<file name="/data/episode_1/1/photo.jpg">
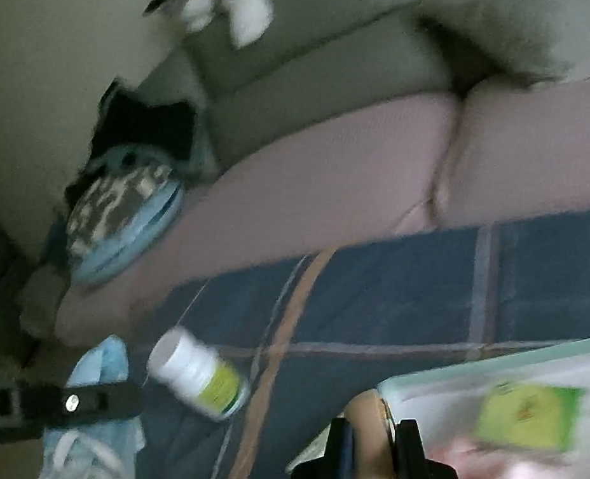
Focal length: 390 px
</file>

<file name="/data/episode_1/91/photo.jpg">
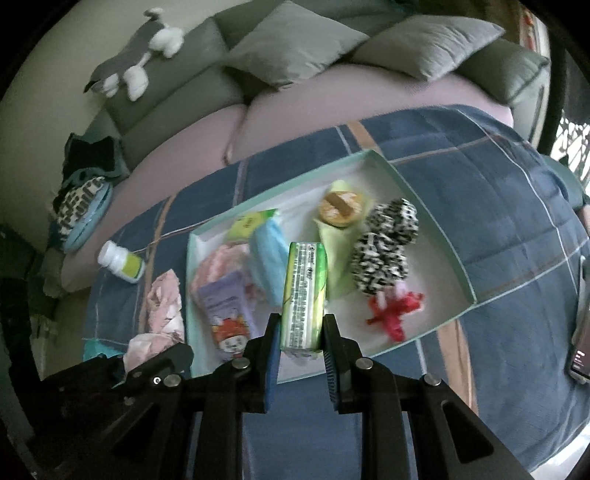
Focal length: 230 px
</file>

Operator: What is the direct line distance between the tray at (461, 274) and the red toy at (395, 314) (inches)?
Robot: 2.9 in
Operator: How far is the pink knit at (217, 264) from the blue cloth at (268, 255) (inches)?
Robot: 3.8 in
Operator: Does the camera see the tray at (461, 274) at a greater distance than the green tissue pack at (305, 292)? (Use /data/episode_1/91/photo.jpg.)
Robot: yes
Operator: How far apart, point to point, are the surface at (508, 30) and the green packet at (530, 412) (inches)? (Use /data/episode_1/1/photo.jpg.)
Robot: 25.9 in
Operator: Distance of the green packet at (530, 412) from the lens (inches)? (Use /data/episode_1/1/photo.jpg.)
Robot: 7.0 in
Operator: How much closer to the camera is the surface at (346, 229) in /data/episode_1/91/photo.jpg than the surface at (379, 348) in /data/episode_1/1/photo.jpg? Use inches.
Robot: 3.0 in
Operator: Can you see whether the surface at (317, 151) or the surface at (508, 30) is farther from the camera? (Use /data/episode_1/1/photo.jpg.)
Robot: the surface at (317, 151)
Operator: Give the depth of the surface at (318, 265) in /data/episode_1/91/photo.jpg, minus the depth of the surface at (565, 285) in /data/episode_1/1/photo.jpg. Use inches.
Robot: -5.0 in
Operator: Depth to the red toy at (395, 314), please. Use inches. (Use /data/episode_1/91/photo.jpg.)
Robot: 6.6 in
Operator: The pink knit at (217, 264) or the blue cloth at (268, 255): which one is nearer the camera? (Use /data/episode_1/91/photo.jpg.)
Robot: the blue cloth
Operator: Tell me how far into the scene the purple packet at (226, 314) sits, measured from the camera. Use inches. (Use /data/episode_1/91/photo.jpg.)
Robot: 8.7 in
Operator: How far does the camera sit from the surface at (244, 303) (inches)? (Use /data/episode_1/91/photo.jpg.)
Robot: 8.6 in
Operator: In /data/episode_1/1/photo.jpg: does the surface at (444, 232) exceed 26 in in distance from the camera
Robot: no
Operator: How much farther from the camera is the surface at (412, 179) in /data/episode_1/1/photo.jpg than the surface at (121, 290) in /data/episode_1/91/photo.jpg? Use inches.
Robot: 7.1 in
